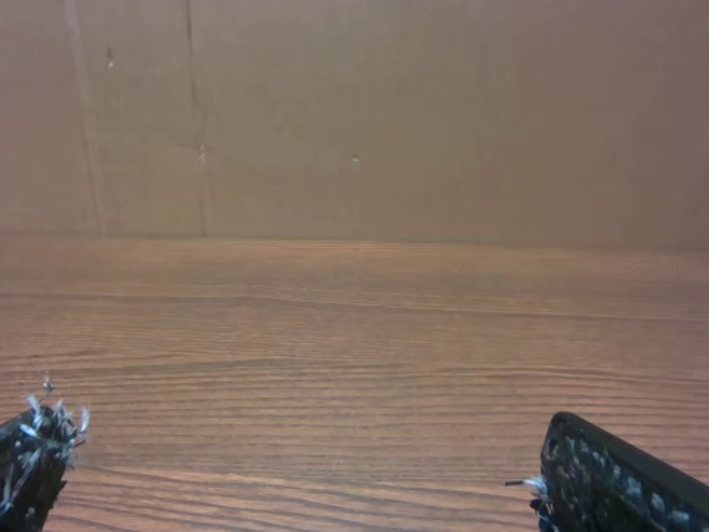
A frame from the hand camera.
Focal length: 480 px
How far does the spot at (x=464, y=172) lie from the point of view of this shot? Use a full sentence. By my estimate, the spot at (x=464, y=172) is 611 millimetres from the camera.
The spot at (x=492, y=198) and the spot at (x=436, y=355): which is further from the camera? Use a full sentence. In this photo, of the spot at (x=492, y=198) and the spot at (x=436, y=355), the more distant one is the spot at (x=492, y=198).
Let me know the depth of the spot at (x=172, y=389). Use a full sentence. The spot at (x=172, y=389) lies at roughly 366 millimetres from the camera.
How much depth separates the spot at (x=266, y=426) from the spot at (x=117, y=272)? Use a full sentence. The depth gap between the spot at (x=266, y=426) and the farther spot at (x=117, y=272) is 199 millimetres.
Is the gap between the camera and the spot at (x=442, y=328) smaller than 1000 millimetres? Yes.
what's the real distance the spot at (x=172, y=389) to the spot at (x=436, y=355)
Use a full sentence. As the crow flies, the spot at (x=172, y=389) to the spot at (x=436, y=355) is 223 millimetres.
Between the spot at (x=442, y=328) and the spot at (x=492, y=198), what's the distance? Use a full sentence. The distance separating the spot at (x=442, y=328) and the spot at (x=492, y=198) is roughly 235 millimetres.
